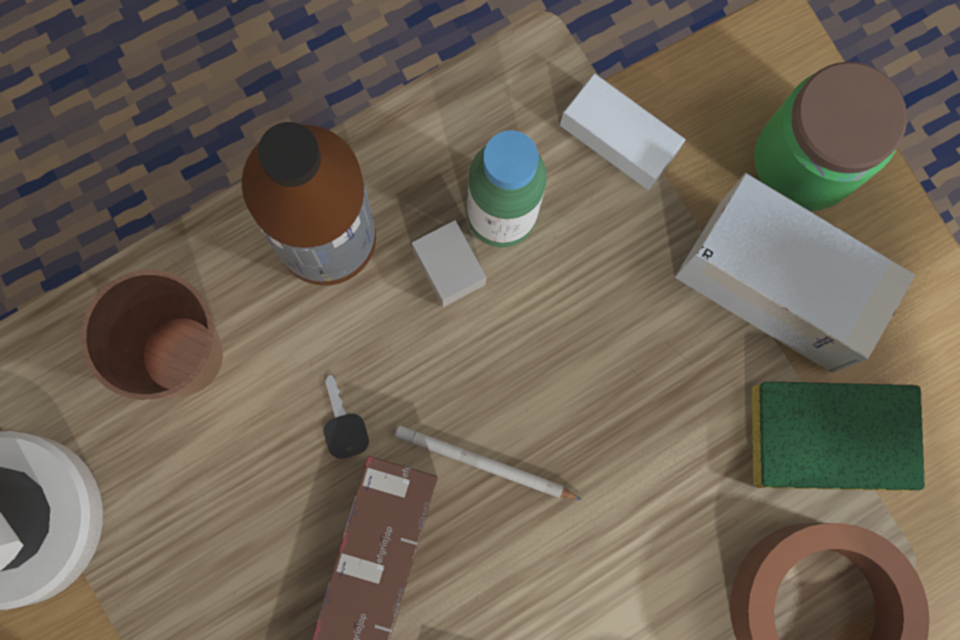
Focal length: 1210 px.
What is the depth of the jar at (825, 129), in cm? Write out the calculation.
Physical span ≈ 6.8 cm
Edges: (787, 99), (877, 171)
Span in the image = √((877 − 787)² + (171 − 99)²) = 115 px
Distance = focal length × physical span ÷ span in the image = 1210 × 6.8 ÷ 115 = 71.5 cm
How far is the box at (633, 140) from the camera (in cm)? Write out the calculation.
Physical span ≈ 7.3 cm
Edges: (575, 97), (667, 165)
Span in the image = √((667 − 575)² + (165 − 97)²) = 114 px
Distance = focal length × physical span ÷ span in the image = 1210 × 7.3 ÷ 114 = 77.5 cm
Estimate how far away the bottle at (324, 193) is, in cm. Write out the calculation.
Physical span ≈ 6.2 cm
Edges: (264, 233), (360, 170)
Span in the image = √((360 − 264)² + (233 − 170)²) = 115 px
Distance = focal length × physical span ÷ span in the image = 1210 × 6.2 ÷ 115 = 65.2 cm
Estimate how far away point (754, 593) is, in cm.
70.4
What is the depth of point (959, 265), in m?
0.791
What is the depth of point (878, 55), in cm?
165.1
